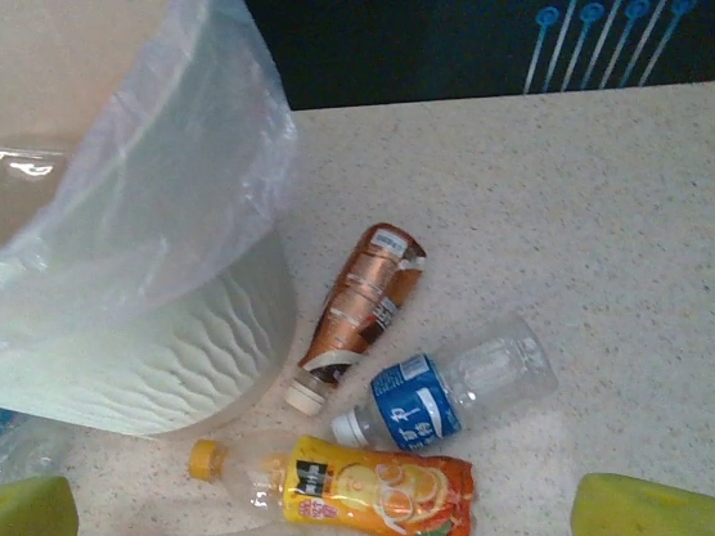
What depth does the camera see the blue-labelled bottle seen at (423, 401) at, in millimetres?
The distance from the camera to the blue-labelled bottle seen at (423, 401) is 348 mm.
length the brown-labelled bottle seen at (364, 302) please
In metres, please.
At full length, the brown-labelled bottle seen at (364, 302) measures close to 0.163 m.
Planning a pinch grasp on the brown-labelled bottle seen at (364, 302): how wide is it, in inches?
Side to side, the width of the brown-labelled bottle seen at (364, 302) is about 2.0 in.
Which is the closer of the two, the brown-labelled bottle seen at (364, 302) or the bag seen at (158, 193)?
Comparing the brown-labelled bottle seen at (364, 302) with the bag seen at (158, 193), the nearer to the camera is the bag.
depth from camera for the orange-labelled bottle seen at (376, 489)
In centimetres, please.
Looking through the camera, the orange-labelled bottle seen at (376, 489) is about 33.1 cm away.
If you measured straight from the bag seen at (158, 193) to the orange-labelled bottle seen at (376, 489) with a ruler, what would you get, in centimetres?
Measured point to point, the bag seen at (158, 193) and the orange-labelled bottle seen at (376, 489) are 24.5 cm apart.
